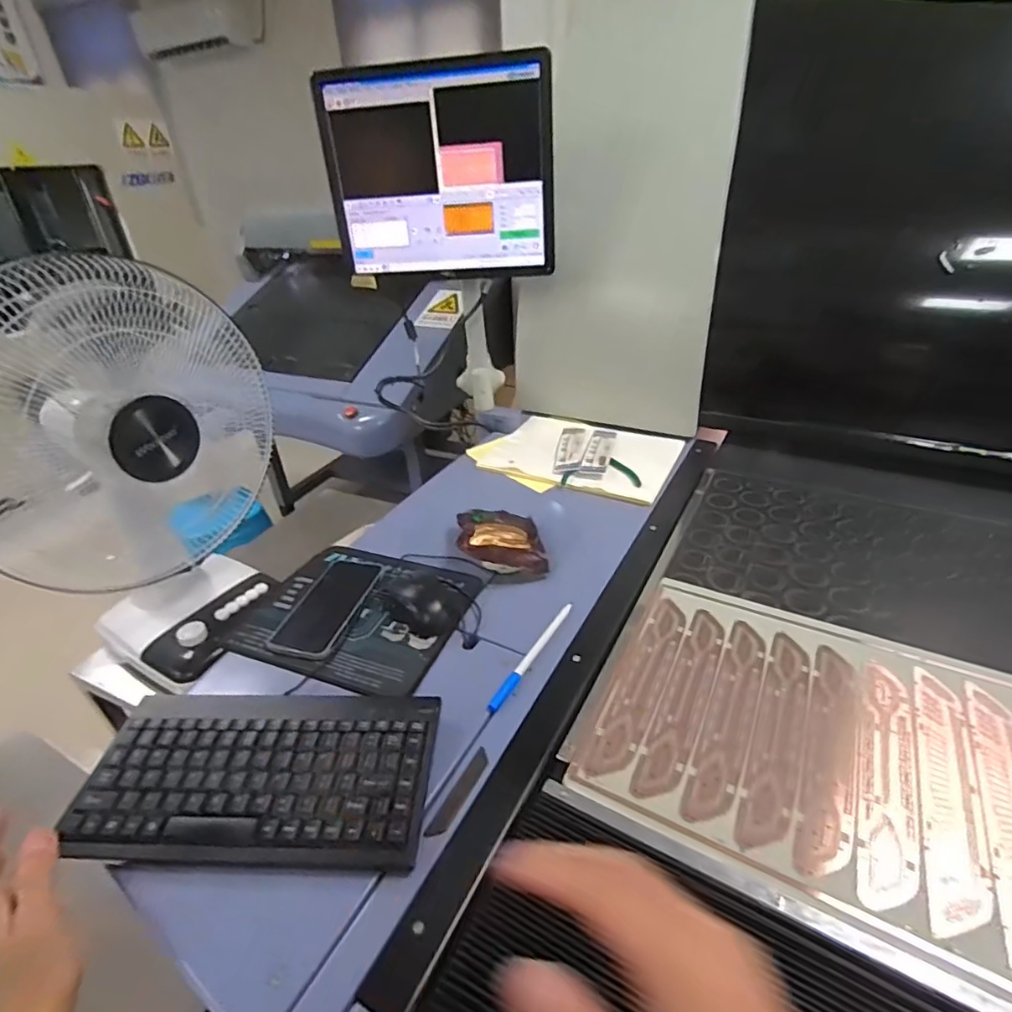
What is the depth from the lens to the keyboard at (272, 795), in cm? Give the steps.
Edges: (80, 788), (426, 800)
Real span across the view ≈ 29.9 cm
Apparent span = √((426 − 80)² + (800 − 788)²) = 346 px
Focal length ≈ 550 px
Depth = focal length × real span / apparent span = 550 × 29.9 / 346 = 47.5 cm
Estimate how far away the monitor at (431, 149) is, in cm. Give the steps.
Edges: (323, 158), (553, 158)
Real span across the view ≈ 37.3 cm
Apparent span = 553 − 323 = 230 px
Depth = focal length × real span / apparent span = 550 × 37.3 / 230 = 89.2 cm
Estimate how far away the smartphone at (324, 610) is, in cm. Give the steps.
Edges: (364, 562), (292, 656)
Real span across the view ≈ 14.5 cm
Apparent span = √((364 − 292)² + (656 − 562)²) = 118 px
Depth = focal length × real span / apparent span = 550 × 14.5 / 118 = 67.6 cm
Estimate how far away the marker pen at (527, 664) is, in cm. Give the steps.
Edges: (572, 606), (488, 713)
Real span across the view ≈ 14.8 cm
Apparent span = √((572 − 488)² + (713 − 606)²) = 136 px
Depth = focal length × real span / apparent span = 550 × 14.8 / 136 = 59.9 cm
